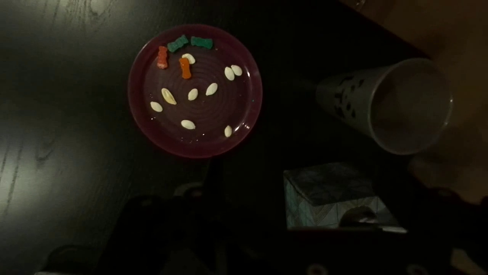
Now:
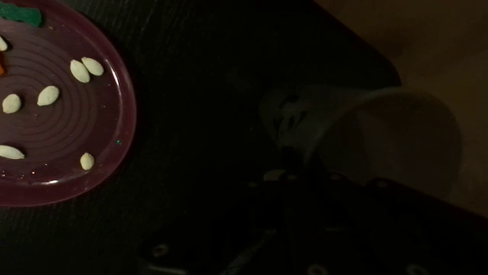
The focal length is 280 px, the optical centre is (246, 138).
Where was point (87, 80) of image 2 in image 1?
[232, 79]
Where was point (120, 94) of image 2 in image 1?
[251, 86]
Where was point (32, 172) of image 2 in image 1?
[197, 138]
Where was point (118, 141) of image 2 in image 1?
[248, 118]
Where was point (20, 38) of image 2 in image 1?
[200, 56]
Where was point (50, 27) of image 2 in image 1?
[216, 49]
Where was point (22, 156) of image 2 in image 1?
[194, 127]
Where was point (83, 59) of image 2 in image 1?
[232, 66]
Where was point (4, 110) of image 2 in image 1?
[189, 99]
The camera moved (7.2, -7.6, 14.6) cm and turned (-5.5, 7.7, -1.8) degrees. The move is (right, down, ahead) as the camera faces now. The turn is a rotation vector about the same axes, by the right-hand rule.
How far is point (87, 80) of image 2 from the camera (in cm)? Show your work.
Match in image 1: (232, 79)
Lens distortion: small
Corrected for the turn = (232, 79) rotated by (5.5, -7.7, 1.8) degrees = (195, 48)
Disparity in x = 195 − 87 = 108 px
Pixels from centre = 195 − 246 = -51 px
Depth = (focal length × move right − pixels from centre × move ahead) / disparity = (280 × 7.2 − (-51) × 14.6) / 108 = (2016 − (-744.6)) / 108 = 2760.6 / 108 = 25.6 cm
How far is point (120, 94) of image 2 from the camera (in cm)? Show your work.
Match in image 1: (251, 86)
Lens distortion: small
Corrected for the turn = (251, 86) rotated by (5.5, -7.7, 1.8) degrees = (215, 57)
Disparity in x = 215 − 120 = 95 px
Pixels from centre = 215 − 246 = -31 px
Depth = (focal length × move right − pixels from centre × move ahead) / disparity = (280 × 7.2 − (-31) × 14.6) / 95 = (2016 − (-452.6)) / 95 = 2468.6 / 95 = 26.0 cm
